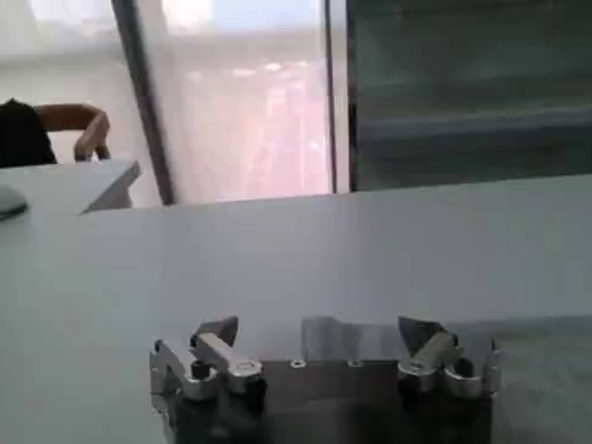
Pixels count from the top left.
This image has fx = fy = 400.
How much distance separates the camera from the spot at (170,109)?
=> ~1.5 metres
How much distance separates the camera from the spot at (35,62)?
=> ~1.5 metres
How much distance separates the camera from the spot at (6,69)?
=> ~1.5 metres
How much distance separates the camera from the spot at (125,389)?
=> ~0.2 metres
